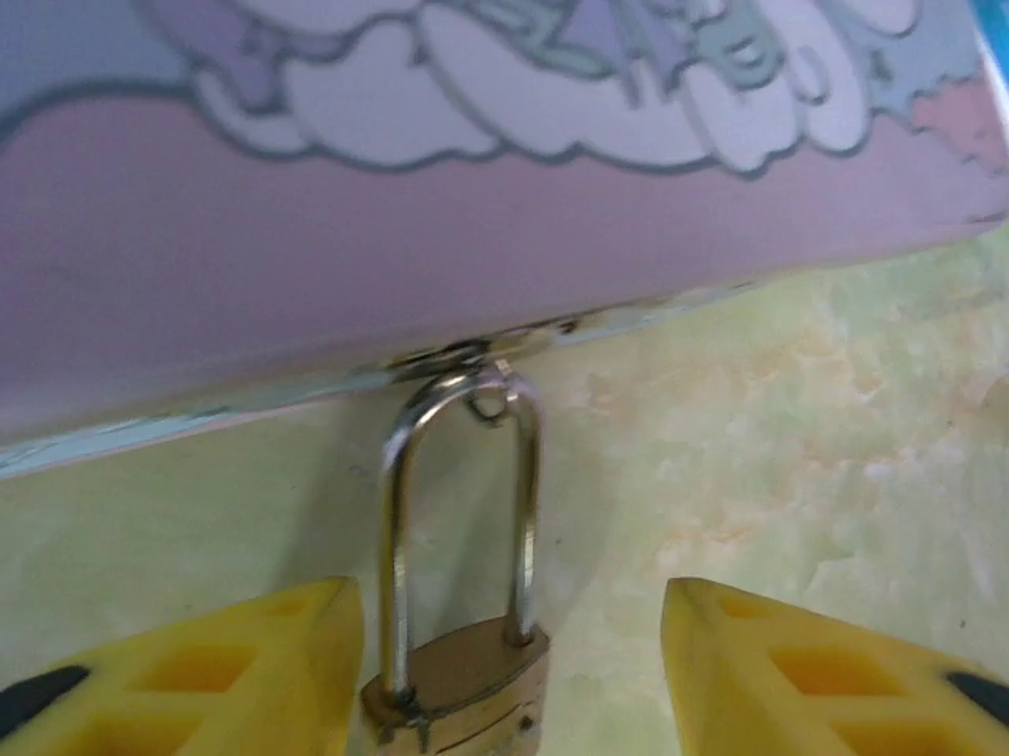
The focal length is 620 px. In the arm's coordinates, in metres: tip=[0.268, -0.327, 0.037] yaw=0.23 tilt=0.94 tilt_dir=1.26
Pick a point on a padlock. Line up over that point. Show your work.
Padlock: pixel (464, 693)
Going straight down, the gripper lands at: (444, 565)
Gap right in the picture ≈ -0.005 m (measured in the arm's xy plane; from this camera angle, the point appears right of the landing spot)
Gap up in the picture ≈ -0.017 m
Picture right, in the arm's axes = (cos(yaw), sin(yaw)) = (cos(0.23), sin(0.23)) = (0.974, 0.228)
Picture up, in the arm's axes = (-sin(yaw), cos(yaw)) = (-0.228, 0.974)
Move = gap right × picture right + gap up × picture up = -0.005 × (0.974, 0.228) + (-0.017) × (-0.228, 0.974) = (-0.001, -0.018) m
New position = tip + move = (0.268, -0.327) + (-0.001, -0.018) = (0.267, -0.345) m
Length of the move = √((-0.001)² + (-0.018)²) = 0.018 m
Lined up to begin with (within 0.02 m)? 0.018 < 0.02, so yes
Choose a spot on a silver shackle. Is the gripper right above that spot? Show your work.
Silver shackle: pixel (470, 385)
Going straight down, the gripper lands at: (444, 565)
Gap right in the picture ≈ -0.009 m (measured in the arm's xy plane; from this camera angle, the point appears right of the landing spot)
Gap up in the picture ≈ 0.028 m
Picture right, in the arm's axes = (cos(yaw), sin(yaw)) = (cos(0.23), sin(0.23)) = (0.974, 0.228)
Picture up, in the arm's axes = (-sin(yaw), cos(yaw)) = (-0.228, 0.974)
Move = gap right × picture right + gap up × picture up = -0.009 × (0.974, 0.228) + 0.028 × (-0.228, 0.974) = (-0.015, 0.025) m
New position = tip + move = (0.268, -0.327) + (-0.015, 0.025) = (0.253, -0.302) m
Length of the move = √((-0.015)² + 0.025²) = 0.029 m
Lined up (within 0.02 m)? 0.029 ≥ 0.02, so no
